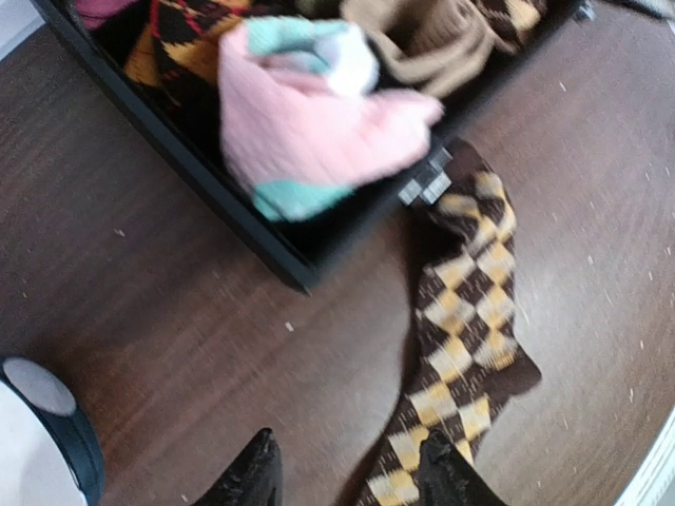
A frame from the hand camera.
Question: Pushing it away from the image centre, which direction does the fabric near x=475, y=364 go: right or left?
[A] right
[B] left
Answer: [A] right

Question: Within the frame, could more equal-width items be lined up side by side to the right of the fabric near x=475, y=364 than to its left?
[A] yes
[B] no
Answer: [B] no

